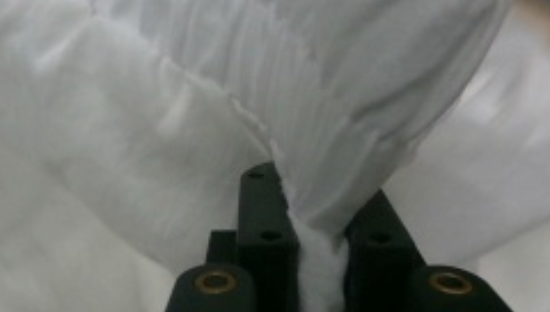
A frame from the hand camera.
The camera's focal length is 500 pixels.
- Please determine how far apart point [161, 5] and point [99, 19] are. [mm]
- 17 mm
- For point [99, 19] and point [386, 152], how much farther from the camera is the first? [mm]
- 41 mm
- Depth estimate for point [182, 159], please. [mm]
- 120 mm
- Now find how far point [134, 230] is from point [56, 92]. [mm]
- 40 mm
